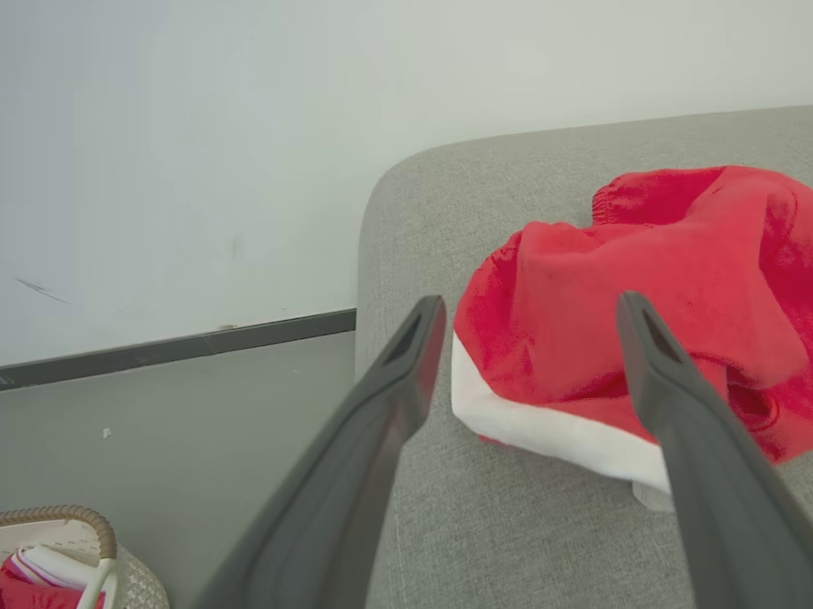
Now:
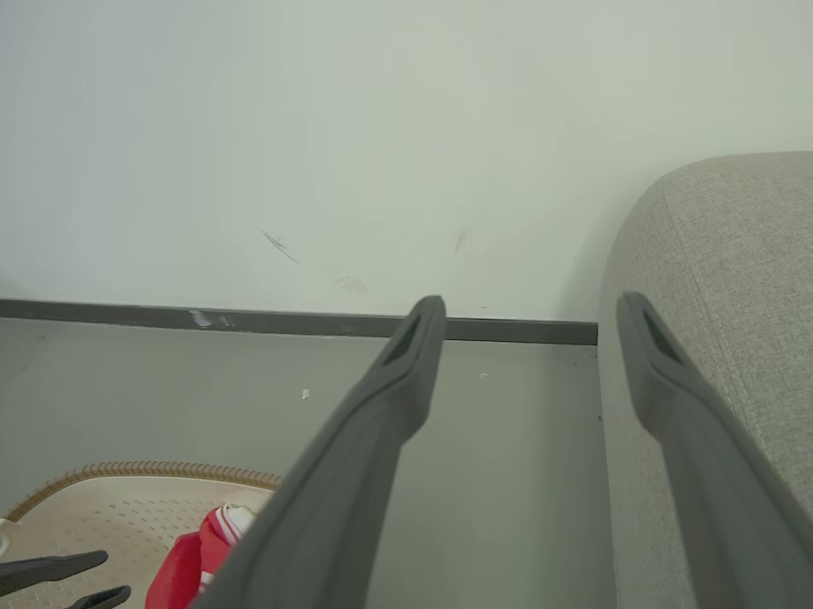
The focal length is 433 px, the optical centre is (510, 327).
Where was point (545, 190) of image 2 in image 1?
[299, 192]
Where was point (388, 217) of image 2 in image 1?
[149, 239]
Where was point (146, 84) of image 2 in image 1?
out of view
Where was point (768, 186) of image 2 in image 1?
[441, 172]
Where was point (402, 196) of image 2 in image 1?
[157, 217]
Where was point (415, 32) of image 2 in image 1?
[117, 62]
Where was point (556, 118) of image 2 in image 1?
[285, 126]
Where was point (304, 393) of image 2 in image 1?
[106, 433]
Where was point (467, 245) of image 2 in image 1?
[242, 254]
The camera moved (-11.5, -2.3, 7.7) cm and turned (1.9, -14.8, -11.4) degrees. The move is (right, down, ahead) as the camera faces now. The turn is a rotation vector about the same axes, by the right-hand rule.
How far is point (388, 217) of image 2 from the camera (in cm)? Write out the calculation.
Same point in image 1: (149, 239)
Lens distortion: too large to triangulate
Depth by eye ≈ 51.8 cm
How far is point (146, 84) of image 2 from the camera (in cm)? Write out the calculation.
Same point in image 1: out of view, so can't triangulate
Depth by eye ≈ 43.2 cm
